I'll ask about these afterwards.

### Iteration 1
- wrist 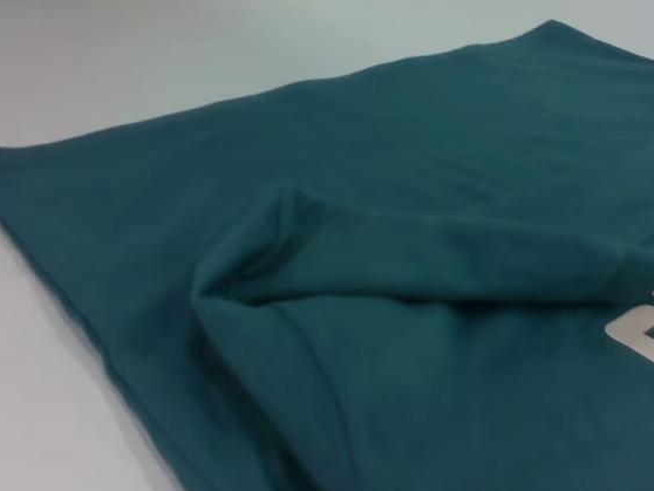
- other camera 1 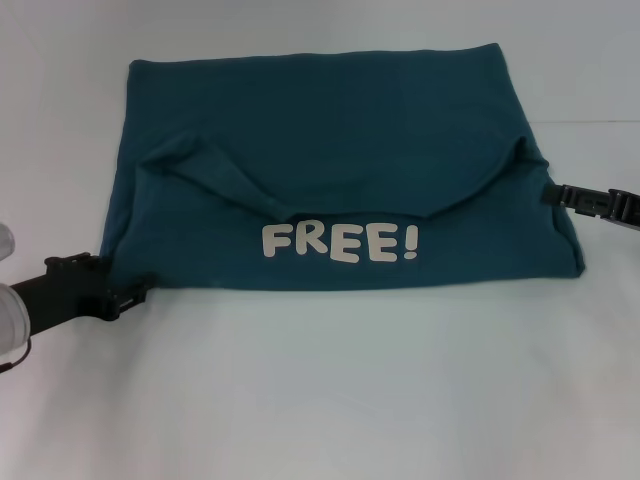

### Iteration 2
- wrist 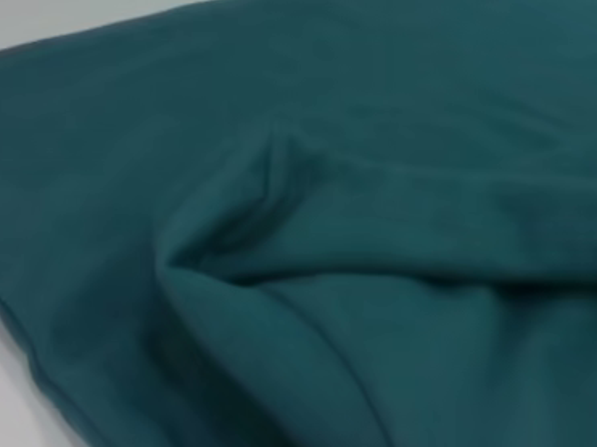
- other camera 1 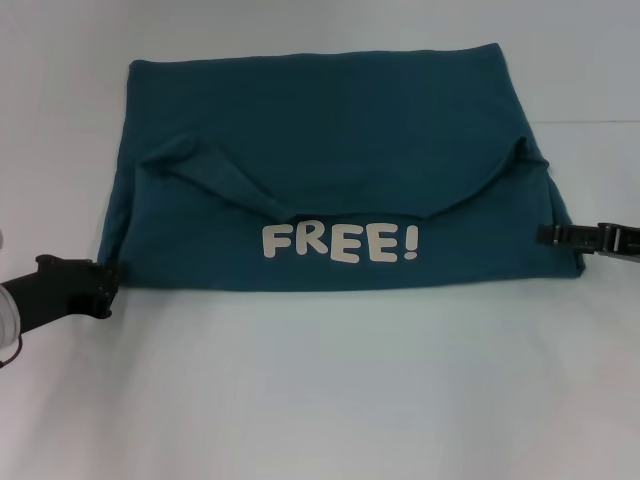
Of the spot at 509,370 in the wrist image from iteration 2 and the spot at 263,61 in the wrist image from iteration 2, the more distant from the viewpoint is the spot at 263,61 in the wrist image from iteration 2.
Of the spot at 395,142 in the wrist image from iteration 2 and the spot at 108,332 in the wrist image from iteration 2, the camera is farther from the spot at 395,142 in the wrist image from iteration 2.
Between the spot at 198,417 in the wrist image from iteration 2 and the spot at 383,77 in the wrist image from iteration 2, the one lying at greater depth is the spot at 383,77 in the wrist image from iteration 2.
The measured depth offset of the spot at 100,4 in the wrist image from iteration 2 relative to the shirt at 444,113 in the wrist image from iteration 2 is 10.8 centimetres.
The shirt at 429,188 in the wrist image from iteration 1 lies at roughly 41.0 centimetres from the camera.
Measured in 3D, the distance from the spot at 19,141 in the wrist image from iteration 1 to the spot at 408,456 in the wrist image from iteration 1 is 34.7 centimetres.
